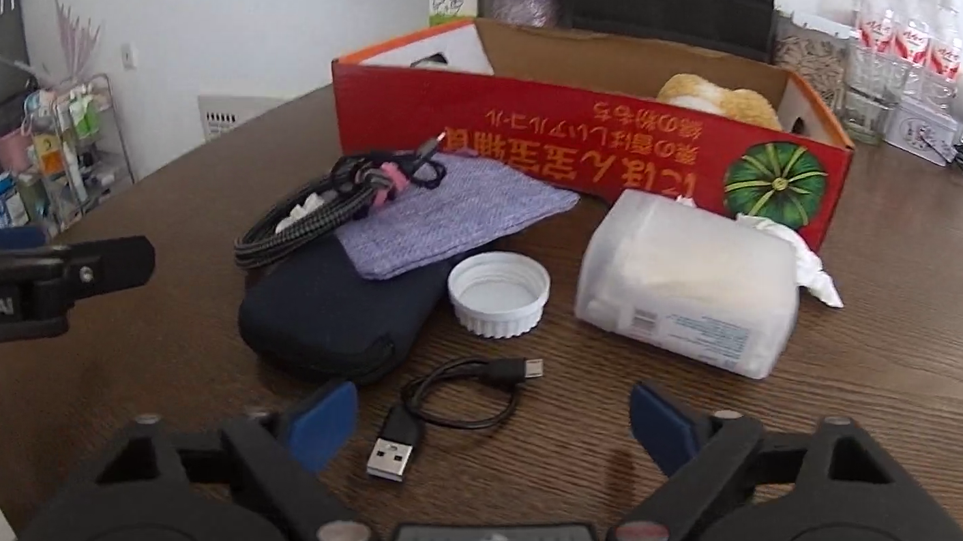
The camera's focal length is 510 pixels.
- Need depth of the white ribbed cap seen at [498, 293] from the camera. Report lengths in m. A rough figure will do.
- Approximately 0.21 m.
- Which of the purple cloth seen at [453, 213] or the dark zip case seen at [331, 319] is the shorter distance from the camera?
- The dark zip case.
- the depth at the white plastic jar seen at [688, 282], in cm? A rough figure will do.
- Approximately 18 cm.
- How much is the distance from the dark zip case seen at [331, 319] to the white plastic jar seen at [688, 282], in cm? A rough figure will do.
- Approximately 13 cm.
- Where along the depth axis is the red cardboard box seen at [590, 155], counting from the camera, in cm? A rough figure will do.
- Approximately 28 cm.
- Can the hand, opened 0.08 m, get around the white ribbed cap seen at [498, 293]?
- Yep.
